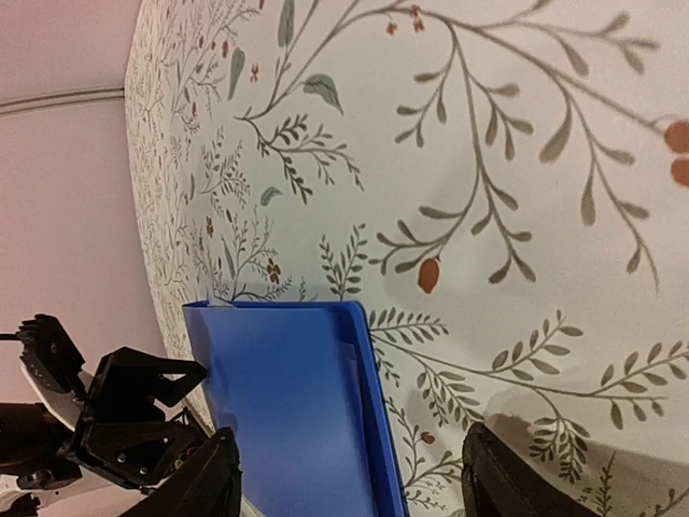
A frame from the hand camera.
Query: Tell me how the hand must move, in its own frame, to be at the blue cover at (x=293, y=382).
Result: Left 2.5 centimeters, down 3.4 centimeters and forward 6.1 centimeters
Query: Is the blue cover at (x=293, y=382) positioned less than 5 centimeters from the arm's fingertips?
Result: No
